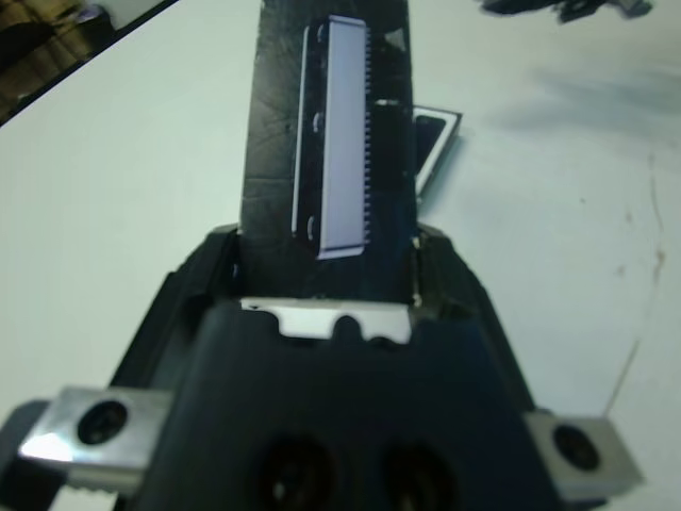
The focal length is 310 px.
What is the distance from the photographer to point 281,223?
9.8 cm

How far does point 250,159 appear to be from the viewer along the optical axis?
0.104 meters

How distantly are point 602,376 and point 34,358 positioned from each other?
384 mm

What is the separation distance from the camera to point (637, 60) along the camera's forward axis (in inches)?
11.80

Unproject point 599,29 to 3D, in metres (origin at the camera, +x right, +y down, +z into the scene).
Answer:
(0.306, -0.254, 0.333)

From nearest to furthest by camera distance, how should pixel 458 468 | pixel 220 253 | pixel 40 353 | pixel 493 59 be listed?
1. pixel 458 468
2. pixel 220 253
3. pixel 40 353
4. pixel 493 59

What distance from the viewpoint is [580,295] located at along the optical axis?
0.199 meters

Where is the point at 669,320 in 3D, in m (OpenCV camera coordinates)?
(0.210, 0.039, 0.183)

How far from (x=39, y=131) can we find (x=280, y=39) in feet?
1.520

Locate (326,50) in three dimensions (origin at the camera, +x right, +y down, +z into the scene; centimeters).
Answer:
(0.0, -7.4, 11.1)

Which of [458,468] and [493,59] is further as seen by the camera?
[493,59]

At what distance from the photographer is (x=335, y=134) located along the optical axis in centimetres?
10.4

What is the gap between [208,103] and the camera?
371 millimetres

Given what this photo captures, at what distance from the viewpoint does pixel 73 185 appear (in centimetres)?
33.0

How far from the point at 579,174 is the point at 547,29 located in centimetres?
22.3

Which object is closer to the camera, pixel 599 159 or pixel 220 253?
pixel 220 253

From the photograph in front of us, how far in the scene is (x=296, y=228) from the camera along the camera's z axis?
0.321 feet

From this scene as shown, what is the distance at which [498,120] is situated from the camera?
0.285 metres

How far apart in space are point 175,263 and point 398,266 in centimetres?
22.2

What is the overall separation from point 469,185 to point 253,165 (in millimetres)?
208

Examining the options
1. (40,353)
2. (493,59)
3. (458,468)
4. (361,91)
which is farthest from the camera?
(493,59)

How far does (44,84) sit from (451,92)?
8.478ft
